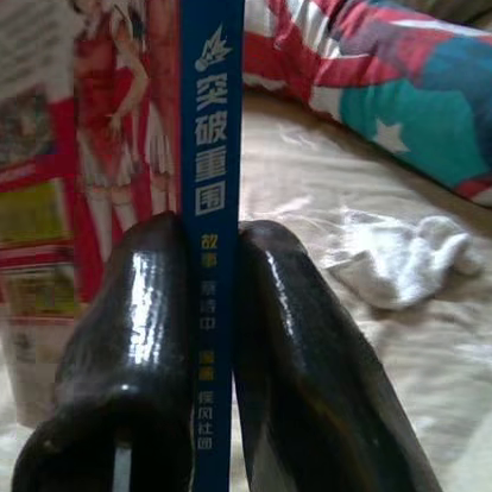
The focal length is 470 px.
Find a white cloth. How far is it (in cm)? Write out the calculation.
Pixel: (395, 262)
Opposite edges: (324, 257), (480, 267)
Span in pixels = √((480 − 324)² + (267 − 257)²) = 156 px
Real span ≈ 19.6 cm
Distance = focal length × real span ÷ span in pixels = 470 × 19.6 ÷ 156 = 59.1 cm
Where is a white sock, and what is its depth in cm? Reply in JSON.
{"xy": [99, 202], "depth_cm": 14.5}
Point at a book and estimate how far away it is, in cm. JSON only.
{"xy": [90, 76], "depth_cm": 12.9}
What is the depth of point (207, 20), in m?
0.067
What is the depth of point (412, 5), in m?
0.920
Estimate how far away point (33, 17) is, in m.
0.130
